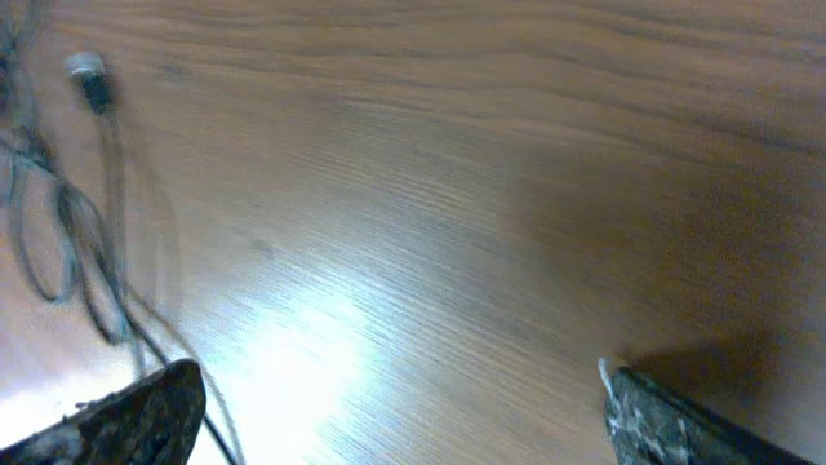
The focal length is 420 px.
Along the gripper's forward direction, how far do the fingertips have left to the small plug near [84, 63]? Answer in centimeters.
17.5 centimeters

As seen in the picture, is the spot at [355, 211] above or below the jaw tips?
Above

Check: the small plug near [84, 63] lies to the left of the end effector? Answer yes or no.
Yes

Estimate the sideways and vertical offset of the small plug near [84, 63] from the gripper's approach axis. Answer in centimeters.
18.1 centimeters to the left, then 6.0 centimeters up

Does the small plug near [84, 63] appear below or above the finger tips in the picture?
Above

